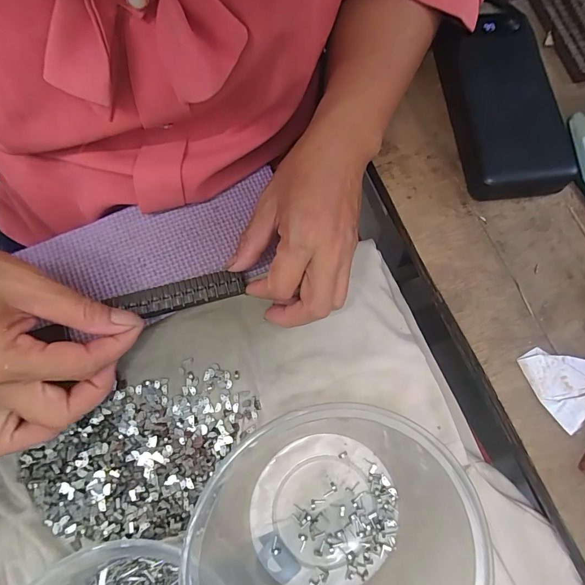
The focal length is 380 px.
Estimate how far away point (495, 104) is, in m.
0.276
